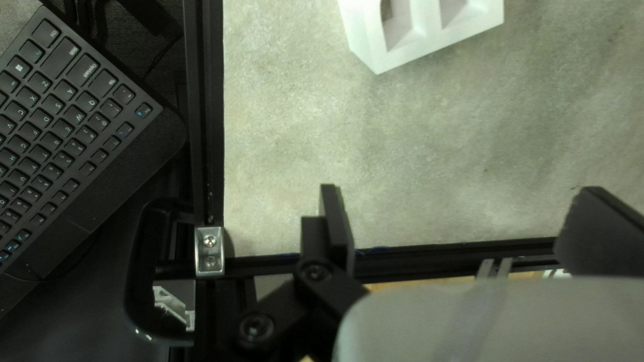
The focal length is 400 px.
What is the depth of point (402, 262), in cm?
31.1
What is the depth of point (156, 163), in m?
0.436
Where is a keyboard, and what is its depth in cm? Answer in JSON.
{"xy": [58, 111], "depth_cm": 37.7}
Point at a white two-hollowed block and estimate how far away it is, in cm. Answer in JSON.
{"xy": [406, 22], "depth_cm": 19.7}
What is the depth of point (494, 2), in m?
0.184
